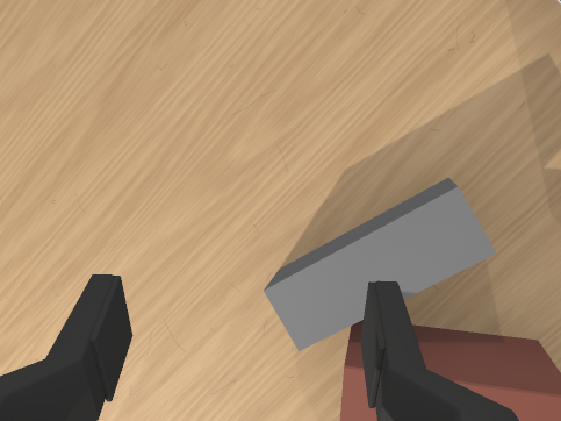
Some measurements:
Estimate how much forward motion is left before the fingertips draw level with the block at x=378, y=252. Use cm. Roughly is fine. Around 10 cm forward.
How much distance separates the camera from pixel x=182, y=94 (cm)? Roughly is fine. 30 cm.
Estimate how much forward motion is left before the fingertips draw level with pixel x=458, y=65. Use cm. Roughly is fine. Looks like 17 cm.
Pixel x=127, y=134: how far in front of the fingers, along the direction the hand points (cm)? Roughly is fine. 18 cm or so.
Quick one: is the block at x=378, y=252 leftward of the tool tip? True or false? False.
